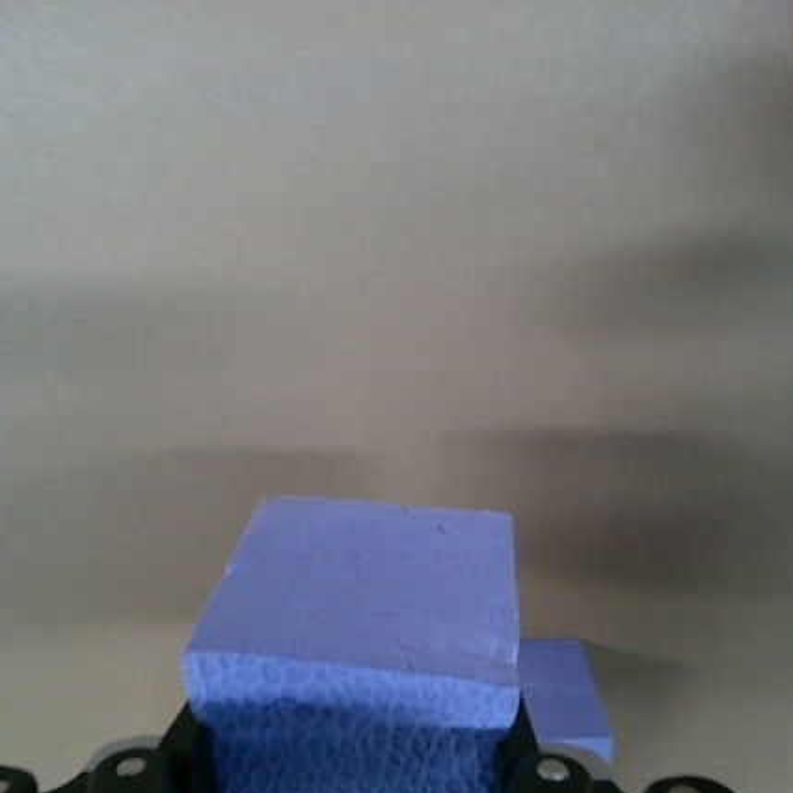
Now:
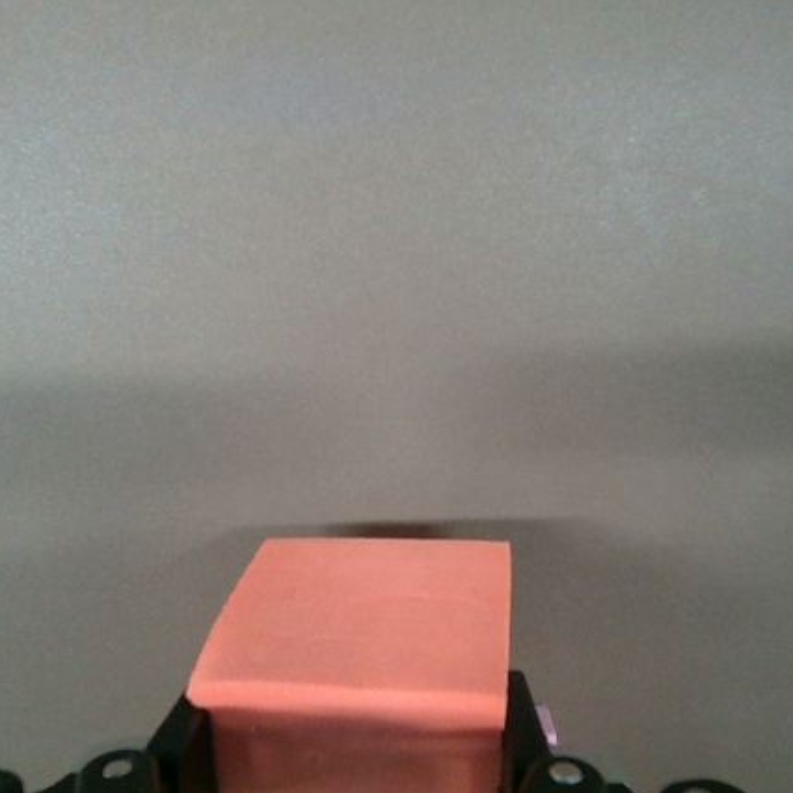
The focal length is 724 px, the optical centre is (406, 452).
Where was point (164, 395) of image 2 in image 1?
[265, 146]
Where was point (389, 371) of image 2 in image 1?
[456, 121]
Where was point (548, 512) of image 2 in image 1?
[586, 249]
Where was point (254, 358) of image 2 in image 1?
[341, 110]
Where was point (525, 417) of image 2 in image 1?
[570, 163]
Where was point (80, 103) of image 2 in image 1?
out of view
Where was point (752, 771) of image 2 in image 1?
[745, 475]
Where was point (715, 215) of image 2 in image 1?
out of view
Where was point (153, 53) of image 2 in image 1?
out of view
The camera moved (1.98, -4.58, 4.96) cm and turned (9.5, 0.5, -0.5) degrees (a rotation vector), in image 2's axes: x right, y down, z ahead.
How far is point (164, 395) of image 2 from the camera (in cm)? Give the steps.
In image 1: (265, 146)
Lens distortion: small
Without the rotation = (265, 146) rotated by (-9.5, -0.5, 0.5) degrees = (268, 278)
Shift in y = 278 - 395 = -117 px
Pixels from centre = 278 - 452 = -174 px
Depth = (focal length * move down - pixels from centre * move ahead) / shift = (724 * (-4.58) - (-174) * 4.96) / (-117) = (-3315.92 - (-863.04)) / (-117) = -2452.88 / (-117) = 21.0 cm
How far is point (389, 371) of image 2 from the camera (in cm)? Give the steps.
In image 1: (456, 121)
Lens distortion: small
Without the rotation = (456, 121) rotated by (-9.5, -0.5, 0.5) degrees = (449, 258)
Shift in y = 258 - 371 = -113 px
Pixels from centre = 258 - 452 = -194 px
Depth = (focal length * move down - pixels from centre * move ahead) / shift = (724 * (-4.58) - (-194) * 4.96) / (-113) = (-3315.92 - (-962.24)) / (-113) = -2353.68 / (-113) = 20.8 cm
